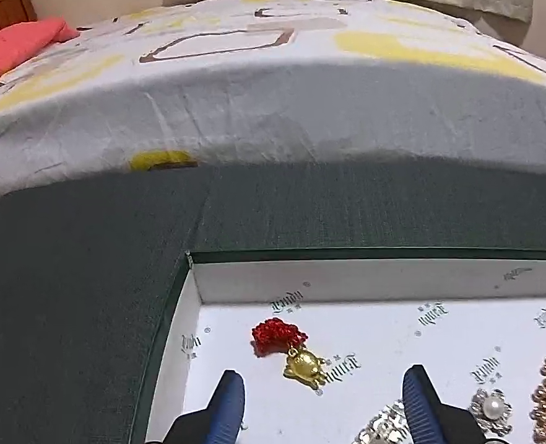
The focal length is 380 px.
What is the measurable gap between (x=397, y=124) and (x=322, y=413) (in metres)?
0.30

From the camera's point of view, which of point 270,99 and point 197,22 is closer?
point 270,99

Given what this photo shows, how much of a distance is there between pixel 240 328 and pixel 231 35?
529 mm

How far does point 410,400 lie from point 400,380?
0.06 metres

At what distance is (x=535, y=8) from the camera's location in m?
1.34

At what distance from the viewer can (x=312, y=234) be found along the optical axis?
0.891 ft

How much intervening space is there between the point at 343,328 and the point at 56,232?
0.850ft

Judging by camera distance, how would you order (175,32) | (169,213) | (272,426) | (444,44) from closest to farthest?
1. (272,426)
2. (169,213)
3. (444,44)
4. (175,32)

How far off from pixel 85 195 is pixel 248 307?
24.3 cm

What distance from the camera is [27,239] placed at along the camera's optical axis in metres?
0.29

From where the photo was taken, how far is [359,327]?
179mm

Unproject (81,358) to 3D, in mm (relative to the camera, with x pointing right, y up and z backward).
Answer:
(-110, -71, -183)

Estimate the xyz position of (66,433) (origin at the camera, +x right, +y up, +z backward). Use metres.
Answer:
(-0.106, -0.096, -0.146)

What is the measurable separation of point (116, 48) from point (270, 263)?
0.68 meters

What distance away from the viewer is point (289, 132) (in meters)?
0.38

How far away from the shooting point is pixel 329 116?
1.213ft

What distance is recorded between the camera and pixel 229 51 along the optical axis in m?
0.43

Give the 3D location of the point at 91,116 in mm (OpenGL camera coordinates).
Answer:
(-211, 127, -393)

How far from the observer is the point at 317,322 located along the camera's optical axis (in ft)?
0.60

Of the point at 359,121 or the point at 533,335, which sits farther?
the point at 359,121

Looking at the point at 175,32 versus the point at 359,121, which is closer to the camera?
the point at 359,121

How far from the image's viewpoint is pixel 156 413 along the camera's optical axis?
12.8 cm

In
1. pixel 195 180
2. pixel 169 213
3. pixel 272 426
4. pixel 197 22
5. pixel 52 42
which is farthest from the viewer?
pixel 52 42
